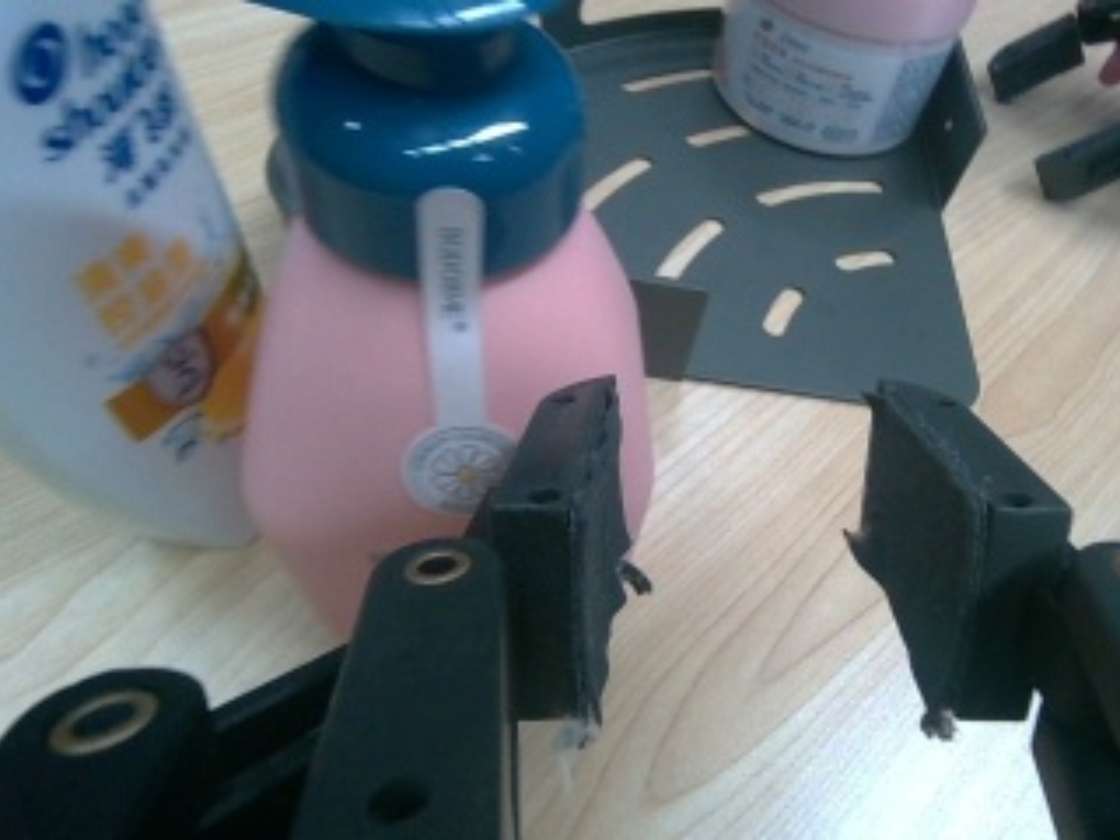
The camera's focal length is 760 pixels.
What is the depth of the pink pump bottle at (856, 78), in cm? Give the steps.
Physical span ≈ 8.5 cm
Opposite edges: (719, 78), (936, 78)
Span in the image = 936 − 719 = 217 px
Depth = focal length × physical span / span in the image = 760 × 8.5 / 217 = 29.8 cm
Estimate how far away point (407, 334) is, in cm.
10.1
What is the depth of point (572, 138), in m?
0.089
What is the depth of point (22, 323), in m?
0.108
